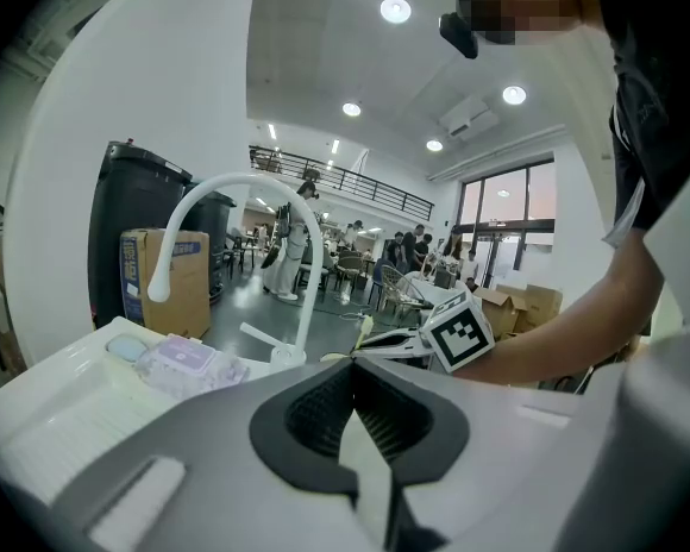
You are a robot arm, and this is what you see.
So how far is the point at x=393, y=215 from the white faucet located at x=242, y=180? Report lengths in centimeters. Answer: Approximately 679.7 centimeters.
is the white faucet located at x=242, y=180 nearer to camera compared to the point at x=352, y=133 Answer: Yes
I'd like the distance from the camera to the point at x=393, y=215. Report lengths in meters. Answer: Approximately 6.345 meters.
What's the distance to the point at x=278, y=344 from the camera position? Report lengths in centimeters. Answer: Depth: 25.4 centimeters.
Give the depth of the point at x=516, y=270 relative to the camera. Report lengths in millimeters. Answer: Approximately 3474 millimeters.
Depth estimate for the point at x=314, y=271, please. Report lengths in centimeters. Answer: It's about 25.4 centimeters away.
